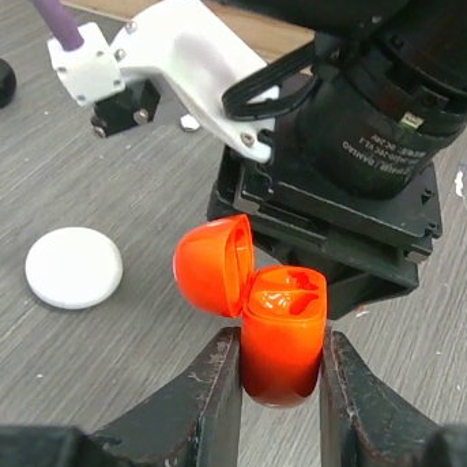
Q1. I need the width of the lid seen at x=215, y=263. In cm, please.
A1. 2.1 centimeters.

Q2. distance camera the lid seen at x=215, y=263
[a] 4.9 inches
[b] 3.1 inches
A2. [a] 4.9 inches

